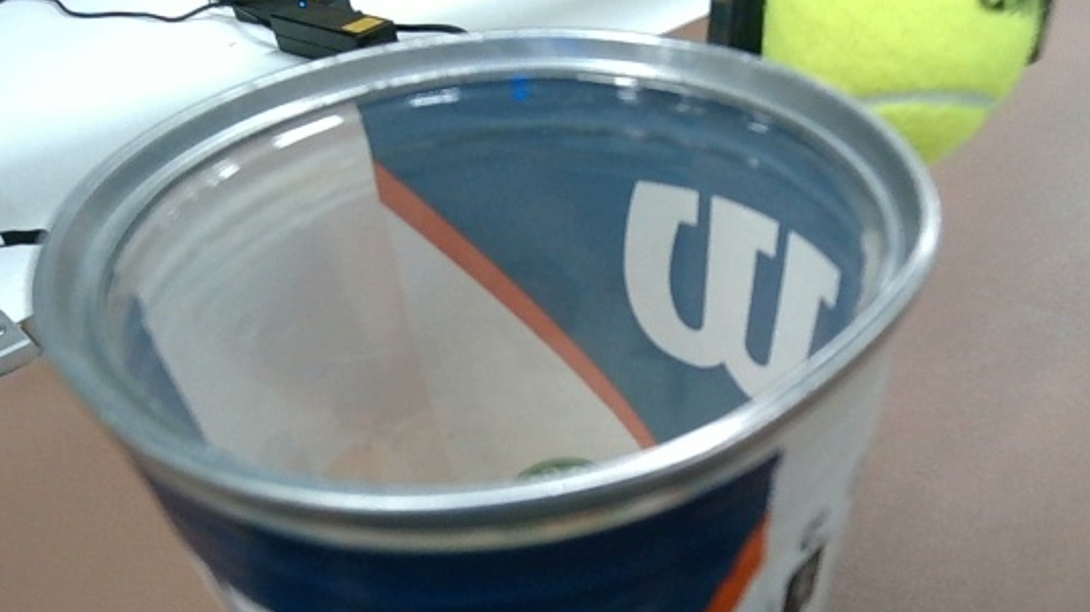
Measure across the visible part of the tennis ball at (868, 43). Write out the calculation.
Real size ≈ 5.0 cm
Edges: (762, 43), (1034, 43)
Size in pixels = 1034 − 762 = 272 px
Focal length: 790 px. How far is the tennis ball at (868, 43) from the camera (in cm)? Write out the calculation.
Depth = focal length × real size ÷ size in pixels = 790 × 5.0 ÷ 272 = 14.5 cm
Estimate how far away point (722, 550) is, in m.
0.073
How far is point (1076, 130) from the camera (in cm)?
52.3
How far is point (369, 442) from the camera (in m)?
0.146
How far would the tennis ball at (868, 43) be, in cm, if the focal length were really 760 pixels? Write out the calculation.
Depth = focal length × real size ÷ size in pixels = 760 × 5.0 ÷ 272 = 14.0 cm
